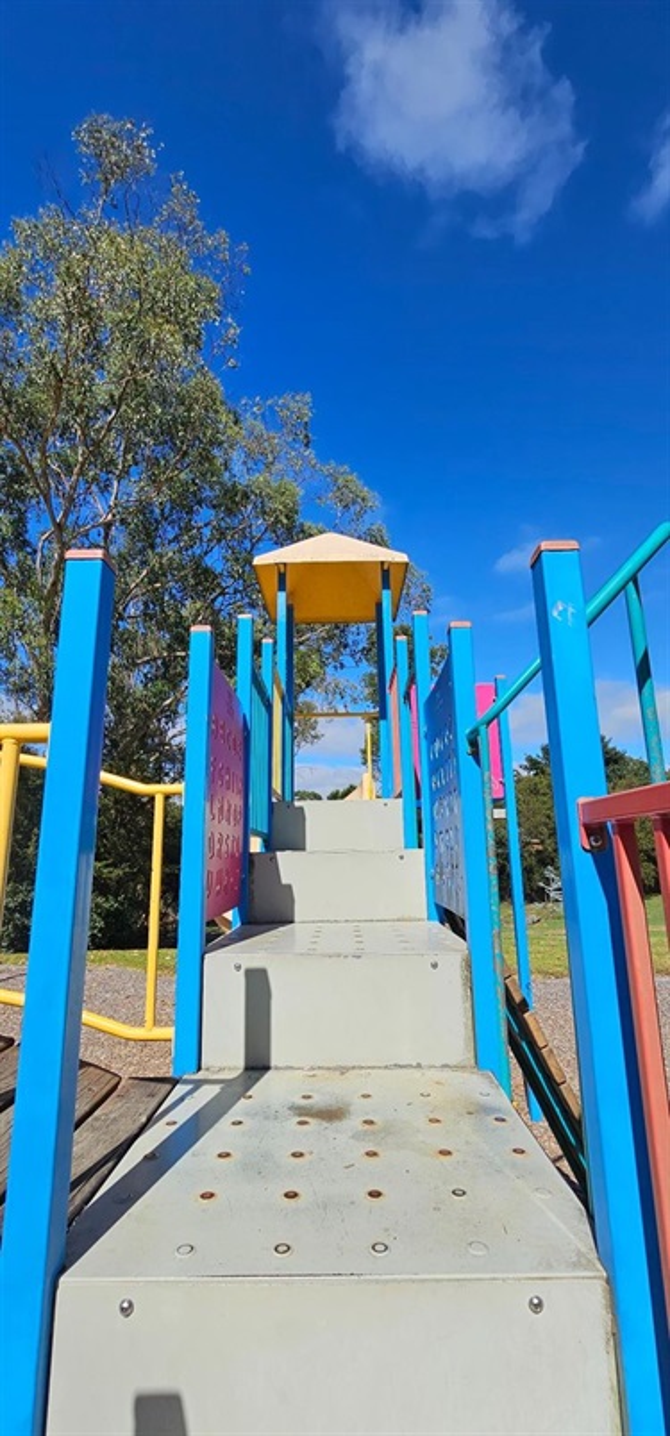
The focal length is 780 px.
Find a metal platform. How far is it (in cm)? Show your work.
Location: (338, 997)
Opposite edges: (206, 1001), (467, 993)
Size in the image = sqrt((467 - 206)^2 + (1001 - 993)^2) = 261 px
Real size: about 81.8 cm
Depth = focal length * real size / size in the image = 780 * 81.8 / 261 = 244.5 cm
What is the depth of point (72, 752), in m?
1.69
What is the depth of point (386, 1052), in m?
2.43
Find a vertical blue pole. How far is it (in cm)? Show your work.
Location: (477, 867)
Opposite edges: (456, 624), (506, 1088)
Size in the image = sqrt((506 - 456)^2 + (1088 - 624)^2) = 467 px
Real size: about 148.7 cm
Depth = focal length * real size / size in the image = 780 * 148.7 / 467 = 248.4 cm
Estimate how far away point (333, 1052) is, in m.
2.44
